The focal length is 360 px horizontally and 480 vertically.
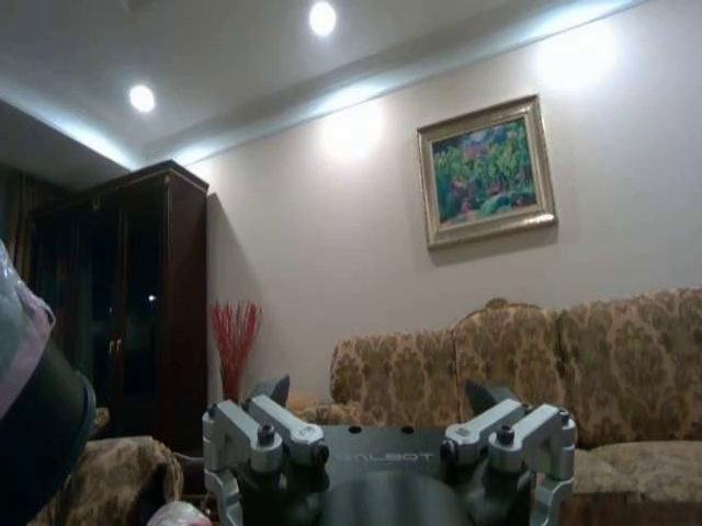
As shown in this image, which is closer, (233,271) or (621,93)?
(621,93)

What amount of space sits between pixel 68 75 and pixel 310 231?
6.260 ft

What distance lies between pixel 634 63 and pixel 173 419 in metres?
3.372

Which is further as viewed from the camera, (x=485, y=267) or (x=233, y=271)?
(x=233, y=271)

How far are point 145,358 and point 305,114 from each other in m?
1.788

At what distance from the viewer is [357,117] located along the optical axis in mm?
2656

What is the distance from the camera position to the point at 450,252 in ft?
7.555

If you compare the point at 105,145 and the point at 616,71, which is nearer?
the point at 616,71

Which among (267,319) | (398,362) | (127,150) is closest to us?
(398,362)

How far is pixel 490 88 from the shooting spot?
7.782 ft

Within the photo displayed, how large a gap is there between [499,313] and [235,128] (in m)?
2.366

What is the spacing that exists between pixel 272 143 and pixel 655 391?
8.743ft

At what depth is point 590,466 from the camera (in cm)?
125.1

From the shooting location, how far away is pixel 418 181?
95.87 inches

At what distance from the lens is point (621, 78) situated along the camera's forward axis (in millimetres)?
2116

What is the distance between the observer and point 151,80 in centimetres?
262.3

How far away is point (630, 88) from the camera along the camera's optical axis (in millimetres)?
2093

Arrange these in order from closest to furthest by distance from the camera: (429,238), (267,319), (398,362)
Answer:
(398,362)
(429,238)
(267,319)

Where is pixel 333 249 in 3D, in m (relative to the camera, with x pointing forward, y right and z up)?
(2.566, -0.145, 0.105)

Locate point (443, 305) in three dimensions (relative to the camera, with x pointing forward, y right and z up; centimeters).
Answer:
(227.1, 57.3, -17.5)

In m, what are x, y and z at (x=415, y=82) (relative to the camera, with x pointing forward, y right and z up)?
(2.546, 0.439, 1.003)

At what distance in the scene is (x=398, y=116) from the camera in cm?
254.9

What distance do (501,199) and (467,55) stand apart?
82.4cm
